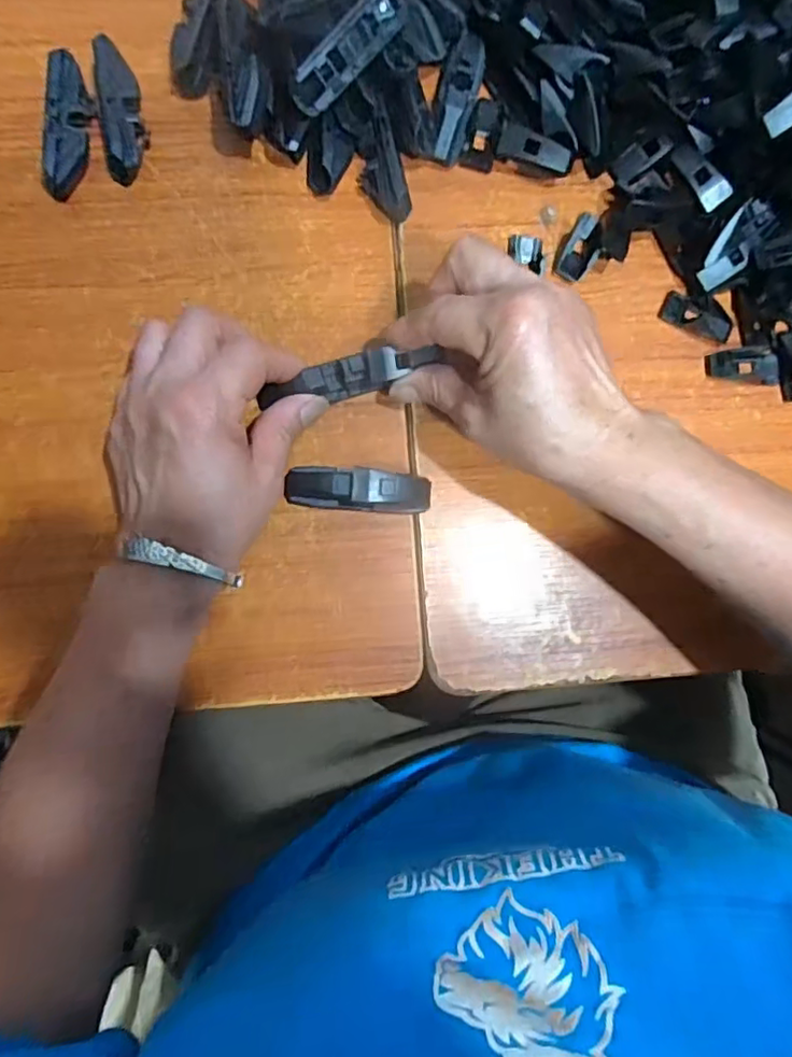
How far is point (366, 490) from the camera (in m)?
0.324
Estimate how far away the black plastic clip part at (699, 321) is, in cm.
37.0
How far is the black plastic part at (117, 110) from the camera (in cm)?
34.0
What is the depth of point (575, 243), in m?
0.361
